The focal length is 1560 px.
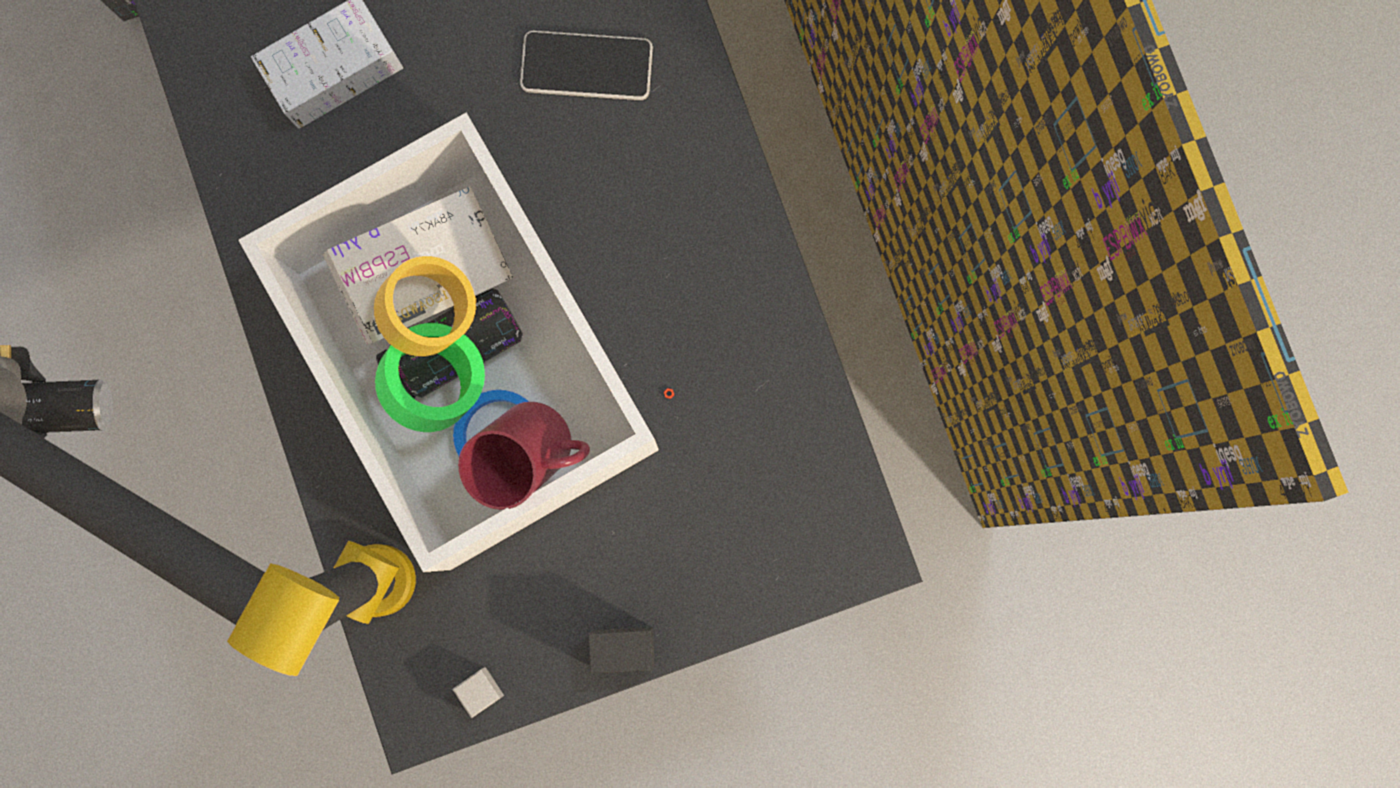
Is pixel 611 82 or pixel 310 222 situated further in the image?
pixel 611 82

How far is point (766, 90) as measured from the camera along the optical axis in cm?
264.5

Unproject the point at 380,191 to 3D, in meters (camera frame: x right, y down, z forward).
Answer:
(-0.330, -0.209, 1.607)

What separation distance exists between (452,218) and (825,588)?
0.561 metres

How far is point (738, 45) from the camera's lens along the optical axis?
2.653m

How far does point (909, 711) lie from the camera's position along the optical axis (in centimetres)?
254.1

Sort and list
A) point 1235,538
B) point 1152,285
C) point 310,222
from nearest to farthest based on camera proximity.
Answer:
point 1152,285, point 310,222, point 1235,538

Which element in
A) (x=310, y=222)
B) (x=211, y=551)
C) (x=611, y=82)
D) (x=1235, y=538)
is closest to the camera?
(x=211, y=551)

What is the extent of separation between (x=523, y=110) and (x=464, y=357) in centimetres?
31.4

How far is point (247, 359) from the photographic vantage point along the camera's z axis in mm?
2597

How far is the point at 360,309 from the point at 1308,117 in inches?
69.81

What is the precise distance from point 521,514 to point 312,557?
45.15 inches

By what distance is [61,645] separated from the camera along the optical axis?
100.39 inches

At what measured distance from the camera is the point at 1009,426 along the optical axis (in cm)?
211.3

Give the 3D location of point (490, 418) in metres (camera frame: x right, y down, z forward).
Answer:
(-0.229, 0.027, 1.703)

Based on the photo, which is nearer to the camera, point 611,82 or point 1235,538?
point 611,82

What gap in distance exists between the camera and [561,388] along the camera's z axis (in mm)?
1707

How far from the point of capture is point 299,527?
8.430 feet

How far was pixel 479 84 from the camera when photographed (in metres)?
1.744

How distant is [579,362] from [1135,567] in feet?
4.093

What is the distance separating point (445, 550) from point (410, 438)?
0.713 ft

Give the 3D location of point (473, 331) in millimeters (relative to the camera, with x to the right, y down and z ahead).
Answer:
(-239, -66, 1646)

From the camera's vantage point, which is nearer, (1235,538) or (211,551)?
(211,551)
